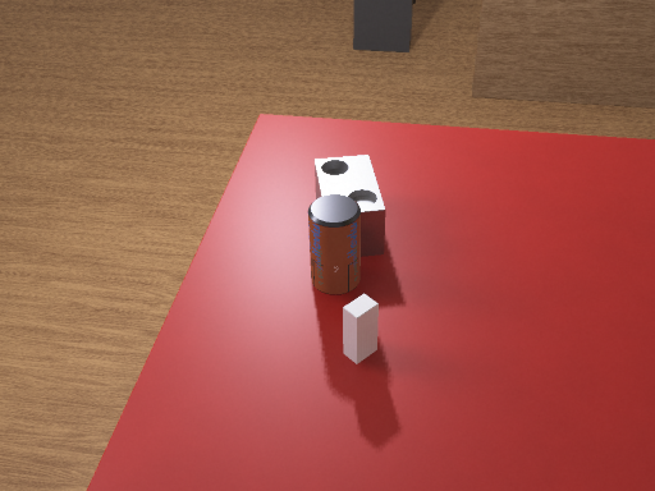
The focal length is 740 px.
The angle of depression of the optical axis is 40°.
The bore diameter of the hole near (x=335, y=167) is 4.0 cm.
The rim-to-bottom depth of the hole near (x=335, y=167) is 1.6 cm.
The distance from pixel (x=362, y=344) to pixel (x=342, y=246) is 12.8 cm.
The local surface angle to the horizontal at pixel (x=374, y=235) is 90°.
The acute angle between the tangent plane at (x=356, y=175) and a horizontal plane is 0°.
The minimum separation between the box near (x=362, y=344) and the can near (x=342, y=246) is 8.1 cm.
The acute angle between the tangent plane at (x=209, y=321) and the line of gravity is 90°.
